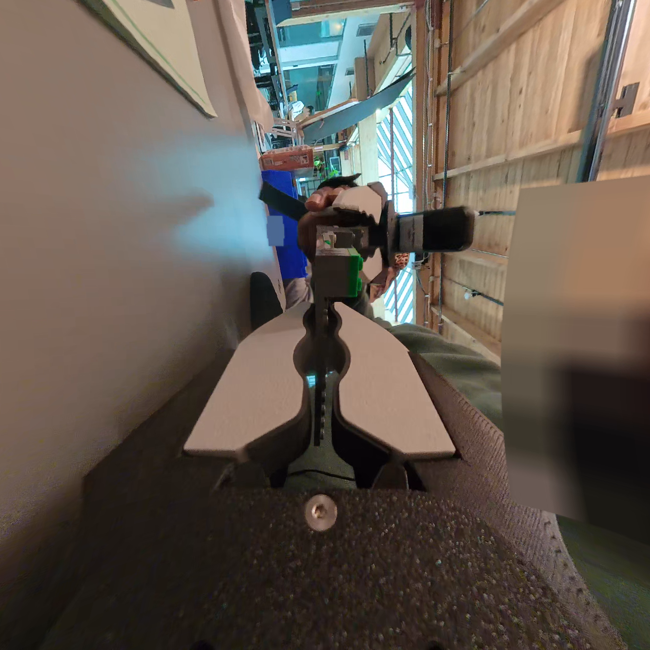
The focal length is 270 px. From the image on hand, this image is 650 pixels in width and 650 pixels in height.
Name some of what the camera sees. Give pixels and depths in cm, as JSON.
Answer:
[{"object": "green brick", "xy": [355, 278], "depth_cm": 10.2}, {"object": "grey block", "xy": [332, 278], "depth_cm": 10.2}]

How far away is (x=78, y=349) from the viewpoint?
0.302ft

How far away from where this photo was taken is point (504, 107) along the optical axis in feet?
11.23

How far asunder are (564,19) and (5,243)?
445.0cm

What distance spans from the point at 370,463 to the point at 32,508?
0.295ft

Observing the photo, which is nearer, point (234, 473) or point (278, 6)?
point (234, 473)

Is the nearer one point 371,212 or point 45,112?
point 45,112

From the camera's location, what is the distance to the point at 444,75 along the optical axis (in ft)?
14.50

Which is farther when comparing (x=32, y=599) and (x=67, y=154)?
(x=67, y=154)

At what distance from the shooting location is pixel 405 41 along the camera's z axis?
4.66m

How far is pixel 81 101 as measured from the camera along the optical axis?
0.11 metres

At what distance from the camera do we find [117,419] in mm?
105

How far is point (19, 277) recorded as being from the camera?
77 mm

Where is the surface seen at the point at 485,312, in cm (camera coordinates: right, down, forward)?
(258.5, -19.4, 439.7)

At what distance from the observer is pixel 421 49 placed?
14.120 feet

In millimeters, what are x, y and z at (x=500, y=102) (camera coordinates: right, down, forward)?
(2248, -2841, 3486)

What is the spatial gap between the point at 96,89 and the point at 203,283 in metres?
0.11

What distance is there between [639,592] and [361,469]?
0.23 metres
